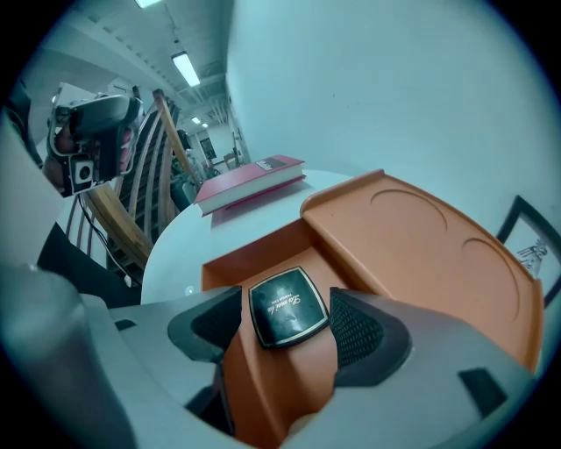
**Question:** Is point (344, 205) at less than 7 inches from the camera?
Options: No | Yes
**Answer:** Yes

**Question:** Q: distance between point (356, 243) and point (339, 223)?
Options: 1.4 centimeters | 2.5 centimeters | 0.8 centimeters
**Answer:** 2.5 centimeters

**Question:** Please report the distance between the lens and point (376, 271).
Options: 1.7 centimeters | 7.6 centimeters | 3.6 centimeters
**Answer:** 7.6 centimeters

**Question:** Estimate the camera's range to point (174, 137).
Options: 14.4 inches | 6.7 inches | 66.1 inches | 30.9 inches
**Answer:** 66.1 inches

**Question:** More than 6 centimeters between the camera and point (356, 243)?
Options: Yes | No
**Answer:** Yes

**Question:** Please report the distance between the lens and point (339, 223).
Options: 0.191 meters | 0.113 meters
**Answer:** 0.113 meters

